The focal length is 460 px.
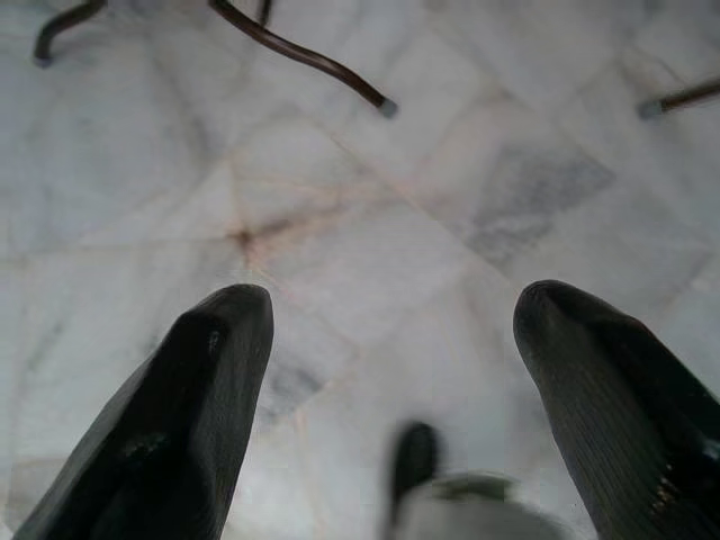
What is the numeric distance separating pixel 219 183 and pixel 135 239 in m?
0.17

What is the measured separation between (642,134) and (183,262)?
815 mm

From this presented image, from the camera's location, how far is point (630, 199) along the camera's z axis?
782mm

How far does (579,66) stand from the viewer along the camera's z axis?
32.22 inches

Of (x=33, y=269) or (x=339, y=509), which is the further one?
(x=33, y=269)

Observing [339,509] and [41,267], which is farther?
[41,267]

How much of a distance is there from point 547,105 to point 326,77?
0.39 meters

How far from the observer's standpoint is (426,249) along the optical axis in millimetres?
724

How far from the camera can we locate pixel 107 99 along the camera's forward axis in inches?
32.92

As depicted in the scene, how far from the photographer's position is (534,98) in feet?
2.66

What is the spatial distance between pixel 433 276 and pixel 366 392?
0.20 m

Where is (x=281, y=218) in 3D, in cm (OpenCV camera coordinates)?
(-13.5, -8.5, 74.5)

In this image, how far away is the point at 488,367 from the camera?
67.9cm

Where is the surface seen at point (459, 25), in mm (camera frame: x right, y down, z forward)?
(173, -450, 835)

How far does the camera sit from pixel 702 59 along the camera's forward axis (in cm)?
81.5

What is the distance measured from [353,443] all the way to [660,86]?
0.81 meters

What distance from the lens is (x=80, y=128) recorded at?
0.83 meters

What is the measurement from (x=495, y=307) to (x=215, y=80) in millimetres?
630

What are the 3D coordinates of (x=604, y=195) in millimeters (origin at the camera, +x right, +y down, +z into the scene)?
(408, -130, 779)

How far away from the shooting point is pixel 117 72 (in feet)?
2.77

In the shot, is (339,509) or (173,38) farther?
(173,38)
